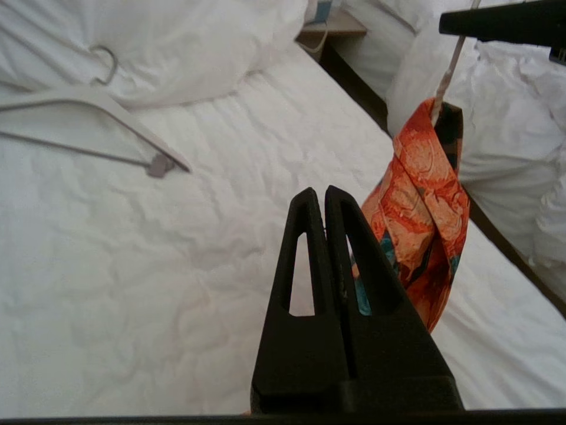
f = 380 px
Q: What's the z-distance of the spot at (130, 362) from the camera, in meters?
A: about 0.481m
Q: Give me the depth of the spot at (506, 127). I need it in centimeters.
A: about 114.1cm
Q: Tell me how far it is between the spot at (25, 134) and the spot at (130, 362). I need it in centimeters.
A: about 51.1cm
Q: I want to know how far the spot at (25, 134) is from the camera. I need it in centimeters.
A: about 72.6cm
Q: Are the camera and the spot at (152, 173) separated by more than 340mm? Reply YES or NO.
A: YES
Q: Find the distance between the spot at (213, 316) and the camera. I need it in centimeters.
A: about 56.1cm
